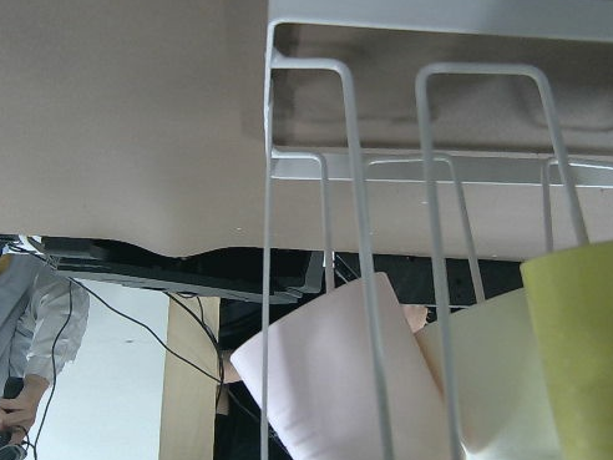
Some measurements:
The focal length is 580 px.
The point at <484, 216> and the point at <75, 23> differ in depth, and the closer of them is the point at <75, 23>.
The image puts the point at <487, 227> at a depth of 45 cm.
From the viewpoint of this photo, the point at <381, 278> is 24 cm away.
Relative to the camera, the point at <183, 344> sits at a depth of 109 cm.
